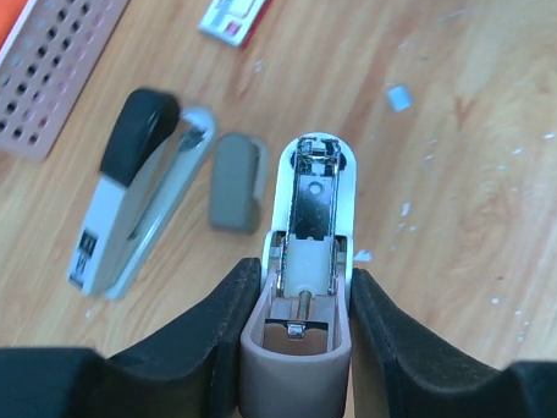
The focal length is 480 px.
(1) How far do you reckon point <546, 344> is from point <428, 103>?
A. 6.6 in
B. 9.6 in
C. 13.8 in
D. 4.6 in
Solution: A.
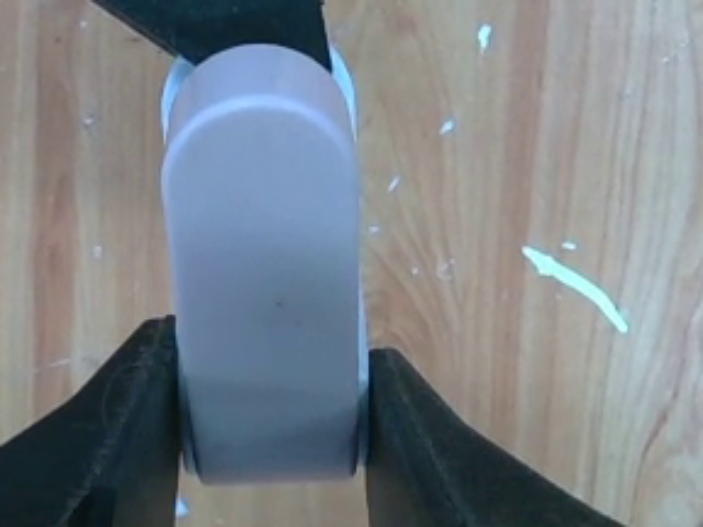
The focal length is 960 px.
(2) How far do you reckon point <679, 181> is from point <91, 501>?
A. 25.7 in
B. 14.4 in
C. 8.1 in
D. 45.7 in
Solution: C.
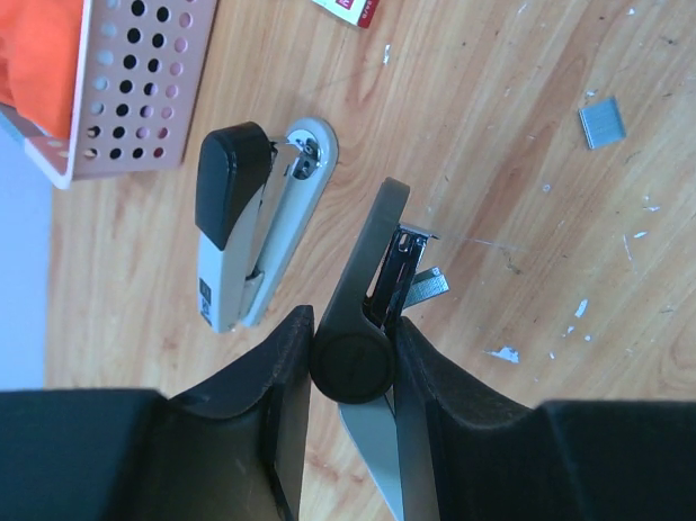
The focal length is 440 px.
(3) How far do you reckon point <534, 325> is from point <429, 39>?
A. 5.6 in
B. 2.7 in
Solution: A.
